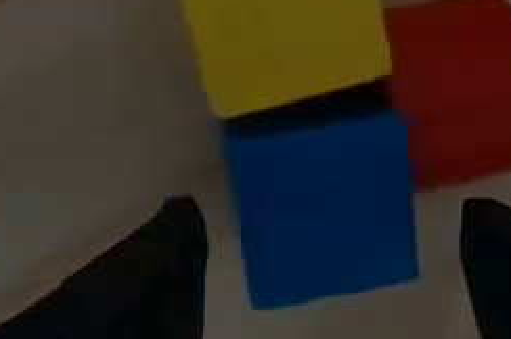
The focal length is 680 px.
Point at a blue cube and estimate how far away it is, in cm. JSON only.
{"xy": [319, 206], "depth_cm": 11.2}
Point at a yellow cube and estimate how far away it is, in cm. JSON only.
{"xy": [279, 5], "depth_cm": 10.4}
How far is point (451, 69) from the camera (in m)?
0.121
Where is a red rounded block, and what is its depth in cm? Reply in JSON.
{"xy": [474, 90], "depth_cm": 12.2}
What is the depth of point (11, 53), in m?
0.129
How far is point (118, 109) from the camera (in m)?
0.134
